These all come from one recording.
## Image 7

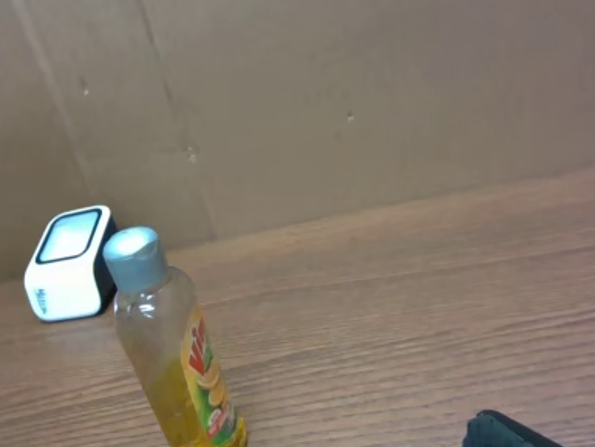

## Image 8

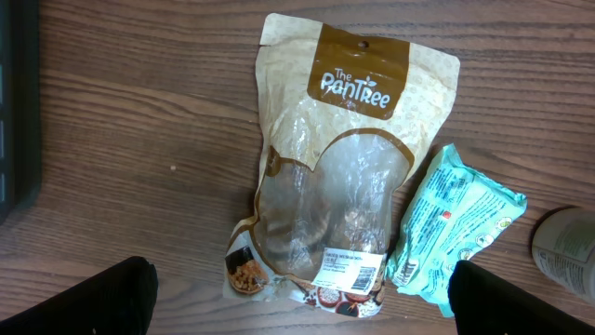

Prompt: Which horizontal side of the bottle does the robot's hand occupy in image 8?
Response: left

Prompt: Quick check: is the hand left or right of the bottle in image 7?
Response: right

